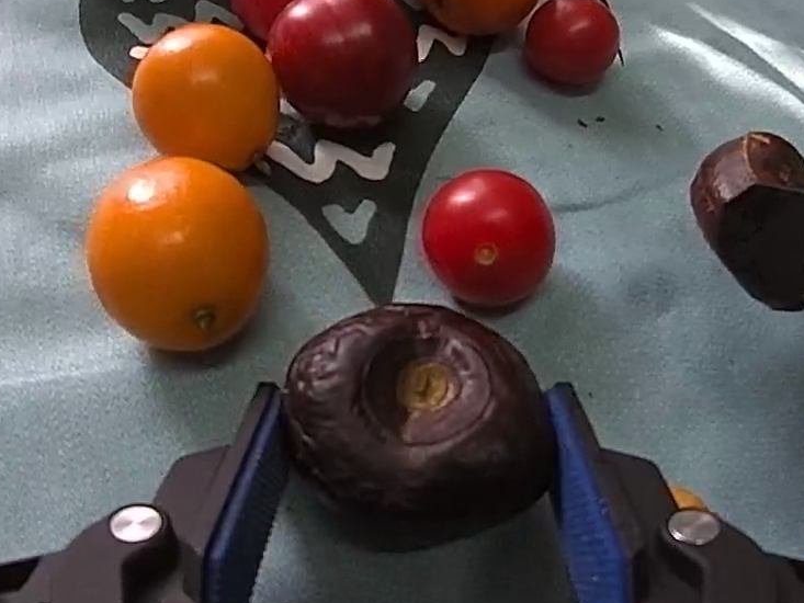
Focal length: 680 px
Q: Rotating the picture 90 degrees counterclockwise, which would sit farther right, the wrinkled dark fruit at (415, 434) or the plum?
A: the wrinkled dark fruit
Q: If the plum and the wrinkled dark fruit at (415, 434) were towed in a line straight toward the camera, would the plum be in front?
A: no
Q: If a ripple spread out evenly in all directions from the camera, which object would it pass first, the wrinkled dark fruit at (415, 434) or the plum?
A: the wrinkled dark fruit
